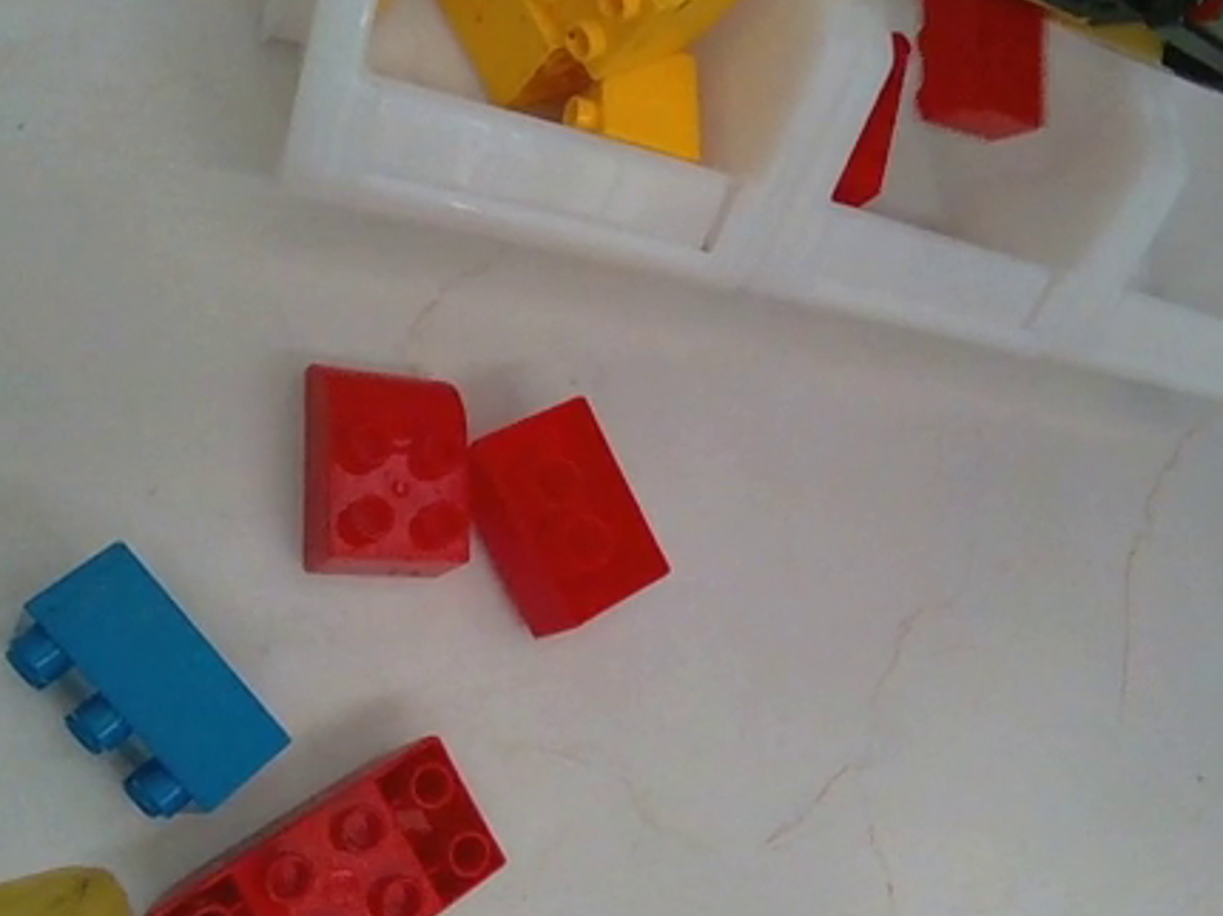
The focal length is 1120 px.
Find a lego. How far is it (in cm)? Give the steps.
Position in the image: (166, 701)
Edges: (53, 588), (235, 791)
Size in the image = sqrt((235 - 53)^2 + (791 - 588)^2) = 273 px
Real size ≈ 4.7 cm
Distance from the camera = focal length * real size / size in the image = 1120 * 4.7 / 273 = 19.3 cm
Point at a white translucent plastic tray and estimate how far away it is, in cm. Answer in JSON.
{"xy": [1201, 274], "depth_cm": 43.3}
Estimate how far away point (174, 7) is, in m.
0.257
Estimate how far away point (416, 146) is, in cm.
23.8
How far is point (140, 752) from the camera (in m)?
0.215
